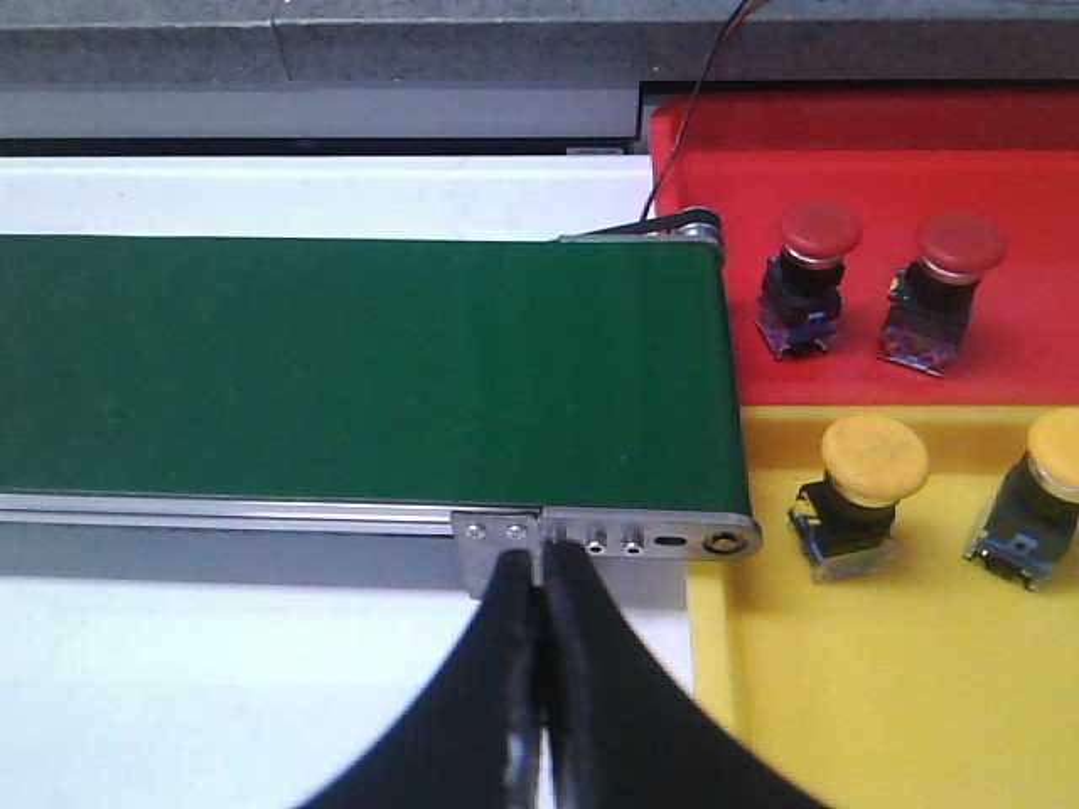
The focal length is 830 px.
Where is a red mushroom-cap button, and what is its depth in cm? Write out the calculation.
Pixel: (818, 228)
Endpoints: (781, 230), (860, 230)
Apparent size = 860 - 781 = 79 px
Actual size ~ 3.5 cm
Depth = focal length * actual size / apparent size = 830 * 3.5 / 79 = 36.8 cm
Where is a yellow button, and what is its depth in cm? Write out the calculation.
Pixel: (874, 455)
Endpoints: (823, 460), (928, 460)
Apparent size = 928 - 823 = 105 px
Actual size ~ 3.7 cm
Depth = focal length * actual size / apparent size = 830 * 3.7 / 105 = 29.2 cm
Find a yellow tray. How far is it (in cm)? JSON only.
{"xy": [916, 683], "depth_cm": 32.5}
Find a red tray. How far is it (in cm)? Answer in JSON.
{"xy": [904, 155], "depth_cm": 53.9}
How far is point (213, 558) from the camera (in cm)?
38.0
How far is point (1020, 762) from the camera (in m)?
0.30
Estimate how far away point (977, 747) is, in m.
0.31
